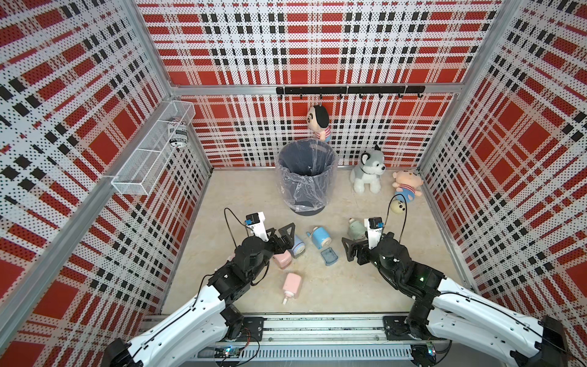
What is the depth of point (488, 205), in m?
0.829
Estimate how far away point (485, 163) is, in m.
0.833
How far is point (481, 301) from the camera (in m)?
0.484
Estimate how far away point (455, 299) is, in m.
0.497
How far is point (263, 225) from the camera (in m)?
0.672
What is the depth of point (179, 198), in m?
1.003
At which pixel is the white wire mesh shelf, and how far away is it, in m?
(163, 138), 0.816 m
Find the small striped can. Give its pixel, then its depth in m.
(178, 136), 0.779 m
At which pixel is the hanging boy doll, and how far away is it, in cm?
(321, 129), 94.6 cm
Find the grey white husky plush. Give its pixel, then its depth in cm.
(369, 172), 102.6 cm
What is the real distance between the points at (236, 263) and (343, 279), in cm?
46.1
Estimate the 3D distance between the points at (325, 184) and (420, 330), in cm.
54.0
